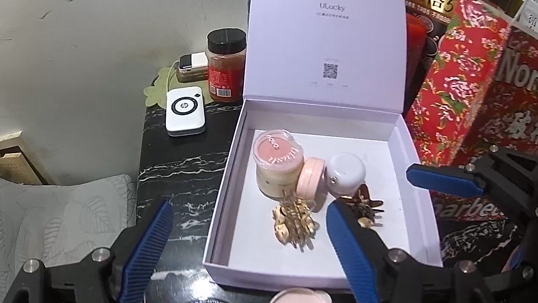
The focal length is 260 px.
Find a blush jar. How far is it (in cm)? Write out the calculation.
Position in the image: (278, 164)
Edges: (273, 129), (285, 196)
Size in the image = sqrt((285 - 273)**2 + (196 - 129)**2) = 68 px
Physical size ~ 7.4 cm
Depth = focal length * physical size / size in the image = 260 * 7.4 / 68 = 28.3 cm
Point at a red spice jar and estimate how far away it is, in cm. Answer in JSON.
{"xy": [226, 64], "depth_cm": 37.8}
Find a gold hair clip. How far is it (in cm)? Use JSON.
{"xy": [295, 226], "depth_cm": 25.2}
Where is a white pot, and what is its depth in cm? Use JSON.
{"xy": [346, 171], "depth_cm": 27.9}
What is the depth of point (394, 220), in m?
0.27
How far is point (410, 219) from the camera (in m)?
0.25
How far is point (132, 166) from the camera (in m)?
0.69
